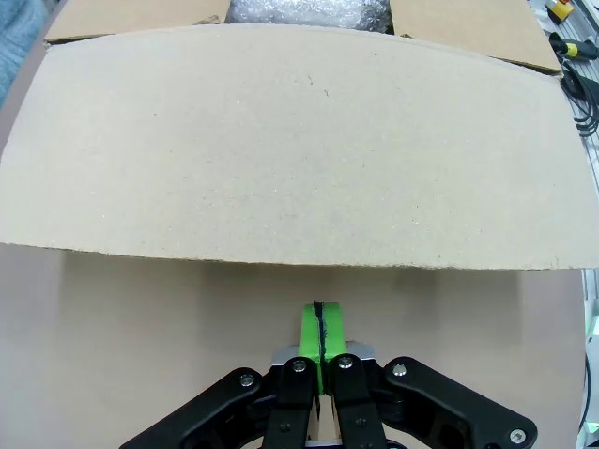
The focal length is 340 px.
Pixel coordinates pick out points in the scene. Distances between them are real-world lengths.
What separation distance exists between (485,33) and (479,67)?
46 millimetres

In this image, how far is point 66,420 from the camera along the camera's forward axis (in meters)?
0.18

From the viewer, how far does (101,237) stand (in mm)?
114

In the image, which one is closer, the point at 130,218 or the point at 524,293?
the point at 130,218

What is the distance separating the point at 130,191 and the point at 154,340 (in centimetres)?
12.8

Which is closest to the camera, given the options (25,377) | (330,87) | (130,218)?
(130,218)

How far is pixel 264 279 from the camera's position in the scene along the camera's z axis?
221mm

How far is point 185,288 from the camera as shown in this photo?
0.708 ft

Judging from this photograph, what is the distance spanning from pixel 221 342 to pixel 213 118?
14.2 cm

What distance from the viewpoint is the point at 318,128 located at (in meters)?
0.13

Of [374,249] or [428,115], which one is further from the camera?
[428,115]

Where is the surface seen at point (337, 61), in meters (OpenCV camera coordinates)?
(0.018, -0.079, 0.151)

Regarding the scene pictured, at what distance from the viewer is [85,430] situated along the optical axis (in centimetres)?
18.0

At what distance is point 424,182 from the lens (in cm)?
13.3

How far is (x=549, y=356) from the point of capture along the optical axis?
213mm

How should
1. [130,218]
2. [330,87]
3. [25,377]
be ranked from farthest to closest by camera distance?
[25,377], [330,87], [130,218]

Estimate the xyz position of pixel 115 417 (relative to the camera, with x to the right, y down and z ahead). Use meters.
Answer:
(-0.129, 0.134, 0.186)

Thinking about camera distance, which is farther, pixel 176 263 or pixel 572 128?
pixel 176 263

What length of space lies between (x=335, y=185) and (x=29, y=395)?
10.89 inches

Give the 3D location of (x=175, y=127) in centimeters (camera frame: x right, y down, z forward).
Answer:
(-5.1, -4.0, 12.9)

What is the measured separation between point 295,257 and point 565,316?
0.872 feet

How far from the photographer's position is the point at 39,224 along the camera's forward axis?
114 millimetres

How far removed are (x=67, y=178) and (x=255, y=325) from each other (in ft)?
0.47
